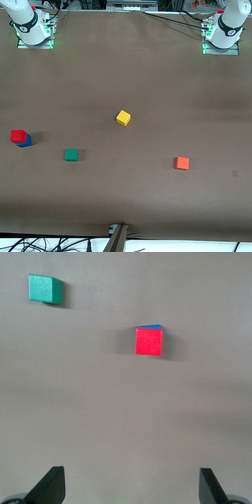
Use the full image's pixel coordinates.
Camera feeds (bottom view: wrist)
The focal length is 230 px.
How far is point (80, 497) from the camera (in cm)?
67.3
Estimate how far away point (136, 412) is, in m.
0.587
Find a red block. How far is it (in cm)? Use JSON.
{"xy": [149, 341], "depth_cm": 43.8}
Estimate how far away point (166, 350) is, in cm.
53.9
